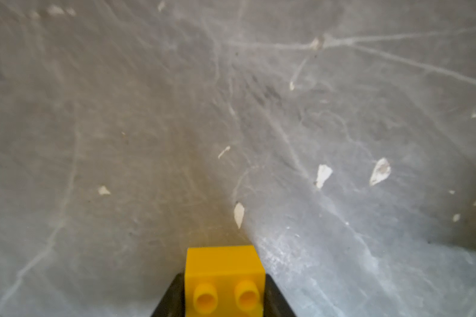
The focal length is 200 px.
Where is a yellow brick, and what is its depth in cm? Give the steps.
Pixel: (224, 276)
Endpoints: (185, 299), (263, 297)
Size in pixels = √((263 - 185)² + (299 - 297)²) = 78 px
Real size ≈ 3.1 cm
Distance from the camera = focal length · real size / size in pixels = 200 · 3.1 / 78 = 7.9 cm
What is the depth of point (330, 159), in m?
0.09
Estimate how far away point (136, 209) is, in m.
0.09
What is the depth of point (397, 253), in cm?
10.7
